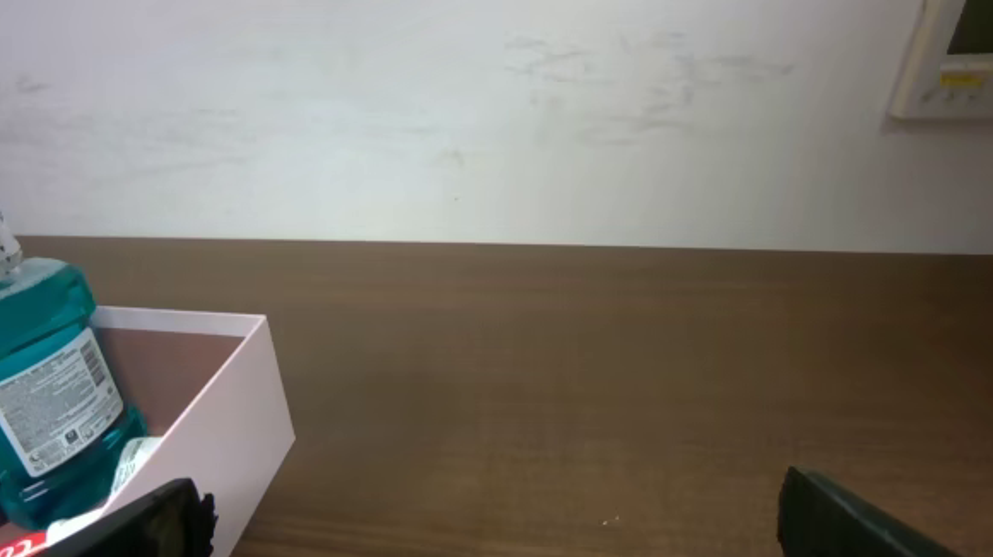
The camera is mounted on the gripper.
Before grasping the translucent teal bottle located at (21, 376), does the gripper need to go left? Yes
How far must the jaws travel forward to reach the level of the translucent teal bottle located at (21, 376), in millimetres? That'd be 150 millimetres.
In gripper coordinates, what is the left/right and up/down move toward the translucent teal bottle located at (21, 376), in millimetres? Go 214 millimetres left and 68 millimetres down.
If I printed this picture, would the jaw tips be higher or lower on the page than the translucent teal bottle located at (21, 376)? The jaw tips are lower in the picture.
